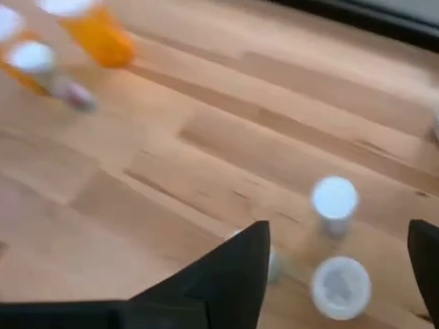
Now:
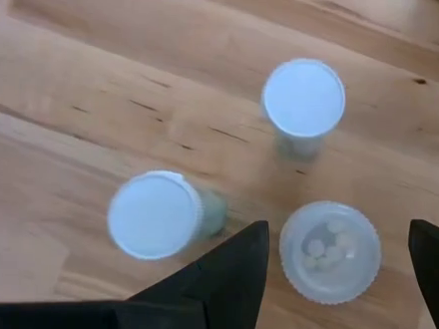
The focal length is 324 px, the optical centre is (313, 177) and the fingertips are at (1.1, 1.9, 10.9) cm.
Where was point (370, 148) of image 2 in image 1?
[383, 236]
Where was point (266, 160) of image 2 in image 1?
[311, 236]
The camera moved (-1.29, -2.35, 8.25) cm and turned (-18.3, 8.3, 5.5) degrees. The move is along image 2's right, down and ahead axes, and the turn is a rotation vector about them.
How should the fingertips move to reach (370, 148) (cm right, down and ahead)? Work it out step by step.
Match in image 1: (383, 236)
Lens distortion: small
Corrected for the turn = (383, 236) rotated by (18.3, -8.3, -5.5) degrees = (335, 127)
Shift in x = 335 - 370 = -35 px
Pixels from centre = 335 - 313 = 22 px
Depth = (focal length * move right - pixels from centre * move ahead) / shift = (324 * (-1.29) - 22 * 8.25) / (-35) = (-417.96 - 181.5) / (-35) = -599.46 / (-35) = 17.1 cm
Right of the camera = (x - centre x) * depth / focal length = (370 - 313) * 17.1 / 324 = 3.0 cm
Down from the camera = (y - centre y) * depth / focal length = (148 - 177) * 17.1 / 324 = -1.5 cm
Offset = (right, down, depth) - fingertips = (3.0, -1.5, 17.1) - (1.1, 1.9, 10.9) = (1.9, -3.4, 6.2) cm
Between the fingers? no
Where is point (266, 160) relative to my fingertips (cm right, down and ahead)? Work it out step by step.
Match in image 1: (311, 236)
Lens distortion: small
Corrected for the turn = (311, 236) rotated by (18.3, -8.3, -5.5) degrees = (264, 134)
Shift in y = 134 - 160 = -26 px
Pixels from centre = 134 - 177 = -43 px
Depth = (focal length * move down - pixels from centre * move ahead) / shift = (324 * (-2.35) - (-43) * 8.25) / (-26) = (-761.4 - (-354.75)) / (-26) = -406.65 / (-26) = 15.6 cm
Right of the camera = (x - centre x) * depth / focal length = (266 - 313) * 15.6 / 324 = -2.3 cm
Down from the camera = (y - centre y) * depth / focal length = (160 - 177) * 15.6 / 324 = -0.8 cm
Offset = (right, down, depth) - fingertips = (-2.3, -0.8, 15.6) - (1.1, 1.9, 10.9) = (-3.4, -2.7, 4.7) cm
Between the fingers? no
